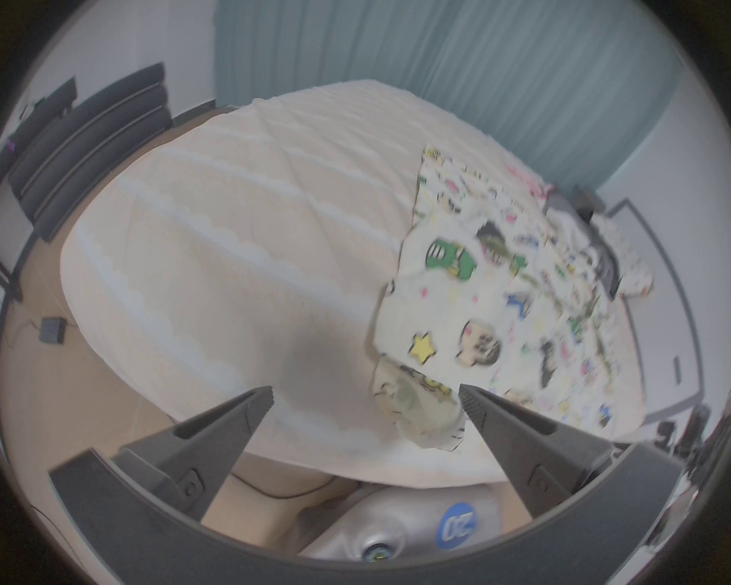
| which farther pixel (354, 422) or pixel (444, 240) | Pixel (444, 240). |
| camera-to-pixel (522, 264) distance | 9 in. |
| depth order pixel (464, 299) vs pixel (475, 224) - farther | Pixel (475, 224). |
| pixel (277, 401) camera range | 4 in. |
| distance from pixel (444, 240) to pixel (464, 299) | 2 in. |
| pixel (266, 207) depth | 6 in. |
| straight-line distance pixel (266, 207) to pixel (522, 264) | 12 in. |
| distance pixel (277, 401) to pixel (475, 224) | 11 in. |
